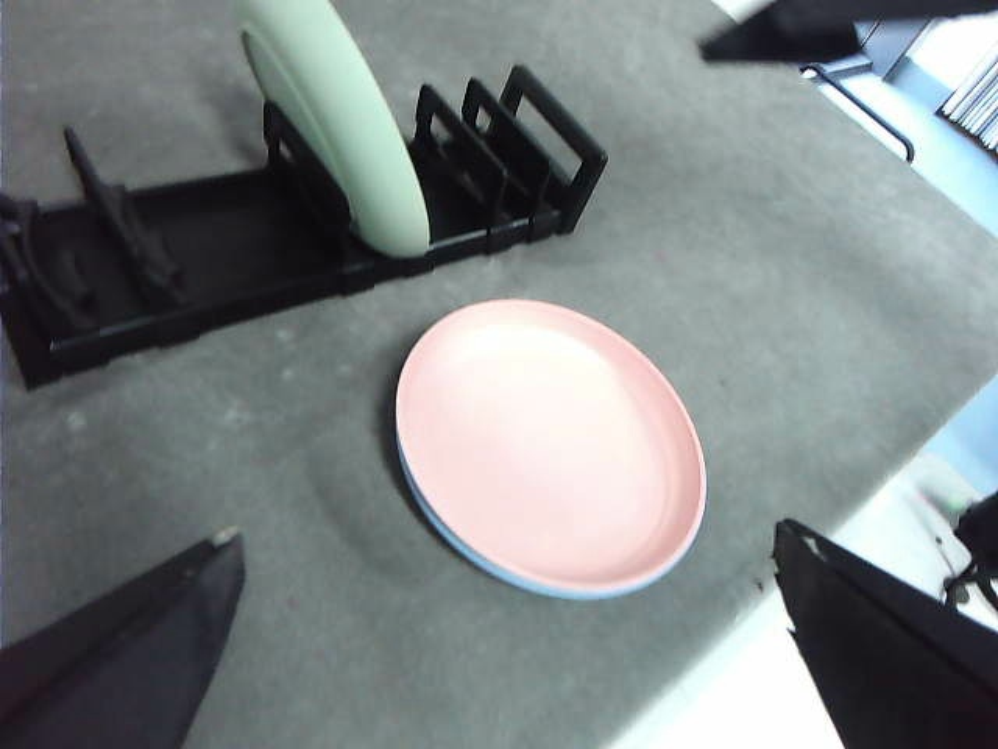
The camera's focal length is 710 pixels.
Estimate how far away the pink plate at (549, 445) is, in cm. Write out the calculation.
Physical size ≈ 20.0 cm
Edges: (416, 344), (681, 555)
Size in pixels = √((681 − 416)² + (555 − 344)²) = 339 px
Distance from the camera = focal length × physical size / size in pixels = 710 × 20.0 / 339 = 41.9 cm
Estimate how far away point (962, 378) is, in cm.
64.7
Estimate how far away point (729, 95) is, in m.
0.840
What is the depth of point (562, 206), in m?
0.575
